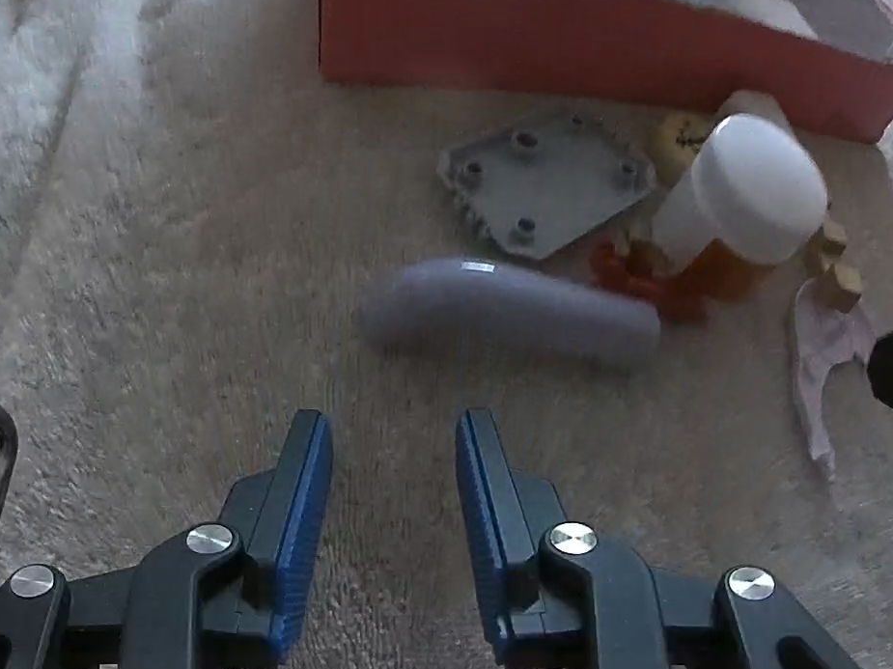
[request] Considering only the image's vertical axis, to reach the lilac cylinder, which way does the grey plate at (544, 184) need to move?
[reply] Down.
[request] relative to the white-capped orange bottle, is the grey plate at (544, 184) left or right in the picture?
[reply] Left.
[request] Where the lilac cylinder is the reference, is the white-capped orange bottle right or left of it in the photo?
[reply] Right.
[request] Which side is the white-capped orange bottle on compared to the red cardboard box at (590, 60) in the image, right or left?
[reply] Right.
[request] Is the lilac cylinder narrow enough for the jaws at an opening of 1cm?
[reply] No.
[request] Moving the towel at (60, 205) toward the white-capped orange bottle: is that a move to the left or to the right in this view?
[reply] Right.
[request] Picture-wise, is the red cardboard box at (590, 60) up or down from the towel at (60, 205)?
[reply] Up.
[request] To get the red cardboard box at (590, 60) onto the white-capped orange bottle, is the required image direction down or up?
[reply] Down.
